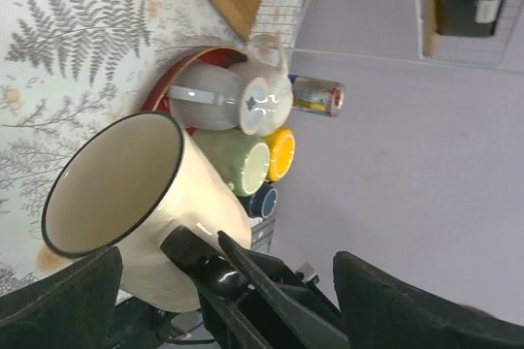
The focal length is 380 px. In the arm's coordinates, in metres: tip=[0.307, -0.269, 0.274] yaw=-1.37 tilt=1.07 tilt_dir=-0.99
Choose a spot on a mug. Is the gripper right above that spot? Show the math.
Mug: pixel (150, 207)
Going straight down, the gripper lands at: (191, 244)
Gap right in the picture ≈ 0.000 m
Gap up in the picture ≈ 0.011 m
Picture right, in the arm's axes = (cos(yaw), sin(yaw)) = (cos(-1.37), sin(-1.37)) = (0.199, -0.980)
Picture up, in the arm's axes = (-sin(yaw), cos(yaw)) = (0.980, 0.199)
Move = gap right × picture right + gap up × picture up = 0.000 × (0.199, -0.980) + 0.011 × (0.980, 0.199) = (0.011, 0.002) m
Goal = tip + move = (0.307, -0.269) + (0.011, 0.002) = (0.318, -0.267) m
Length of the move = √(0.011² + 0.002²) = 0.011 m
Lined up (within 0.02 m)? 0.011 < 0.02, so yes
